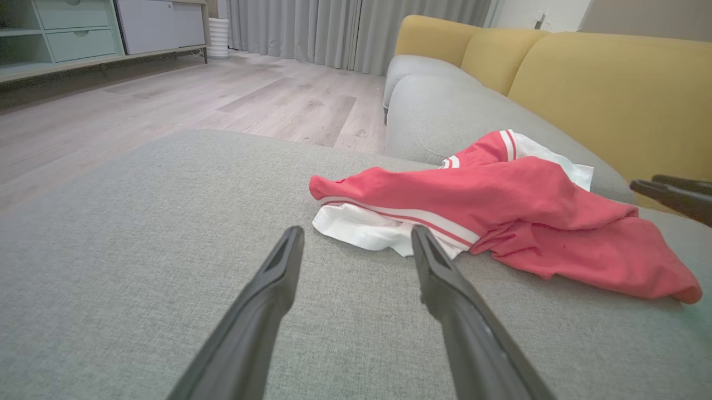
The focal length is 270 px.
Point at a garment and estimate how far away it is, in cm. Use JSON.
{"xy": [500, 206], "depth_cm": 22.2}
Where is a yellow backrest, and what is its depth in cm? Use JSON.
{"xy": [612, 94], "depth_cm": 78.0}
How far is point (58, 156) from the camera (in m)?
0.936
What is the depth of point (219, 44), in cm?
270.2
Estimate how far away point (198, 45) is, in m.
2.320
